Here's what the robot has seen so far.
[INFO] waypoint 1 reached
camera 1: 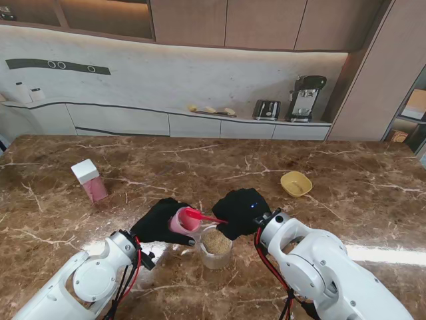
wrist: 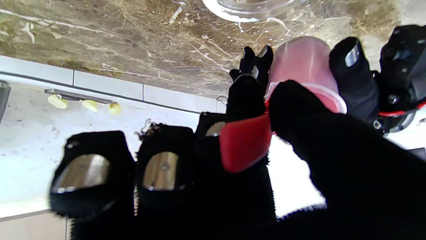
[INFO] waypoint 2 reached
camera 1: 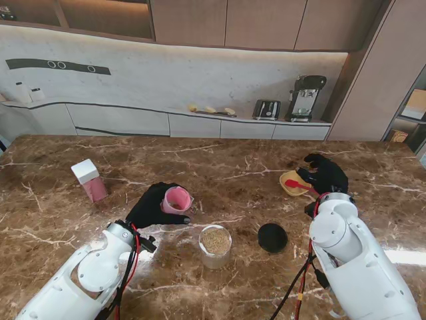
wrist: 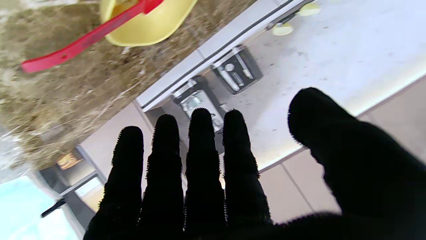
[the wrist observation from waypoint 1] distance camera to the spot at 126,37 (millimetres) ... 323
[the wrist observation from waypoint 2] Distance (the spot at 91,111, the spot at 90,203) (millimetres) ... 296
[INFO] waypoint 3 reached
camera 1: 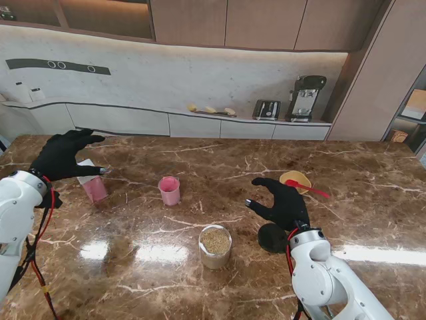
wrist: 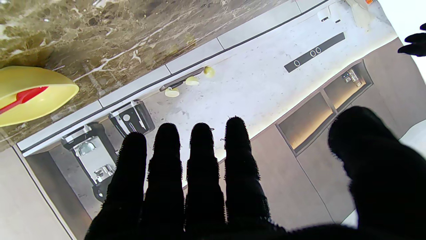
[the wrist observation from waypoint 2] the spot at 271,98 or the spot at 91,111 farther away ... spot at 271,98
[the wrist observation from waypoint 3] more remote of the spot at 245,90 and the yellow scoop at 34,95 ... spot at 245,90
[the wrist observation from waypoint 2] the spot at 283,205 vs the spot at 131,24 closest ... spot at 131,24
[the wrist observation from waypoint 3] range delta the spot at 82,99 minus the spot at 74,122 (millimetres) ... -114
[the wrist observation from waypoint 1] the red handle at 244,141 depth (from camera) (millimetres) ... 73
